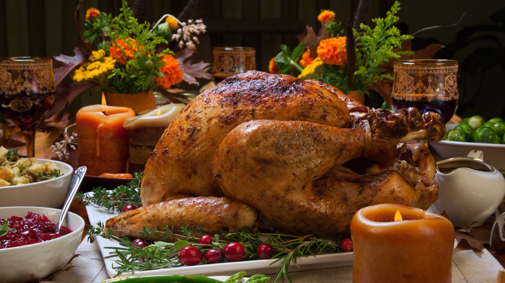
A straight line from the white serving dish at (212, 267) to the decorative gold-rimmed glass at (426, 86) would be 0.430 m long.
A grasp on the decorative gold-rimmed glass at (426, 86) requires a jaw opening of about 0.090 m.
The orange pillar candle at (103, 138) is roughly 0.070 m across.
